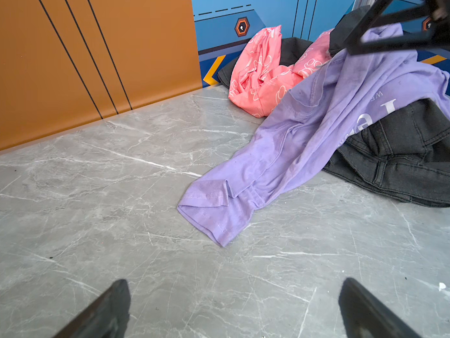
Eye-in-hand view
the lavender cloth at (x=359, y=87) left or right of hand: Right
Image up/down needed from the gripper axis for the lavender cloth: Up
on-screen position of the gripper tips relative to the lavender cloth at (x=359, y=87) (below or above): Below
